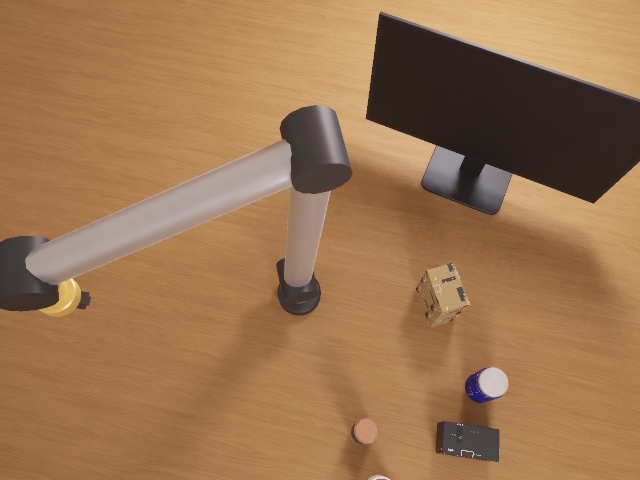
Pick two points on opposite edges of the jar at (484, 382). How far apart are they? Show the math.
True span ≈ 6.5 cm
Edges: (479, 371), (493, 399)
Span in pixels = √((493 - 479)² + (399 - 371)²) = 31 px
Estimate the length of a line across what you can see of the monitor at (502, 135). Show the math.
True span ≈ 61.0 cm
Edges: (369, 90), (622, 176)
Span in pixels = √((622 - 369)² + (176 - 90)²) = 267 px
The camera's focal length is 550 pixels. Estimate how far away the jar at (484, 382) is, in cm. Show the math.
Depth = focal length · true span / span in pixels = 550 · 6.5 / 31 = 115.3 cm
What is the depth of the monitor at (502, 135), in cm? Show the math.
Depth = focal length · true span / span in pixels = 550 · 61.0 / 267 = 125.7 cm
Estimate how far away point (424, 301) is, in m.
1.34
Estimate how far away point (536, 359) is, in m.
1.34
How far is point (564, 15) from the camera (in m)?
1.71
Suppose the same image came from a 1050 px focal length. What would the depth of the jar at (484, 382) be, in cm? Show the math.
Depth = focal length · true span / span in pixels = 1050 · 6.5 / 31 = 220.2 cm
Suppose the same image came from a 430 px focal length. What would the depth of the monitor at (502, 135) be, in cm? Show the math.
Depth = focal length · true span / span in pixels = 430 · 61.0 / 267 = 98.2 cm
